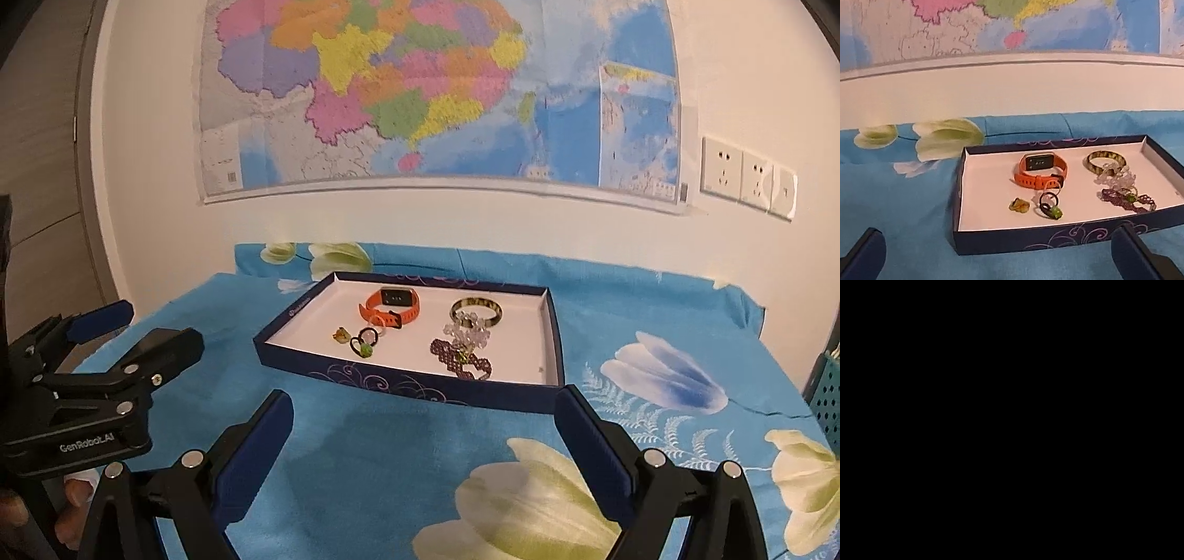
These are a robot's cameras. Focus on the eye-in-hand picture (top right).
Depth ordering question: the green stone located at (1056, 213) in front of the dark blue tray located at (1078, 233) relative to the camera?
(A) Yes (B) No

B

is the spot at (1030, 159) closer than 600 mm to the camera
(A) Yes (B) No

A

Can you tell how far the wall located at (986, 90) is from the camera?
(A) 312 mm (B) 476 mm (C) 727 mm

B

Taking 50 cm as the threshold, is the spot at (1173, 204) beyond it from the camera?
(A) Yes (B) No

B

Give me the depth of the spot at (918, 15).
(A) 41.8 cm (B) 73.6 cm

A

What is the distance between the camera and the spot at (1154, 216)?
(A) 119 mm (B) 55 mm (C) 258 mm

C

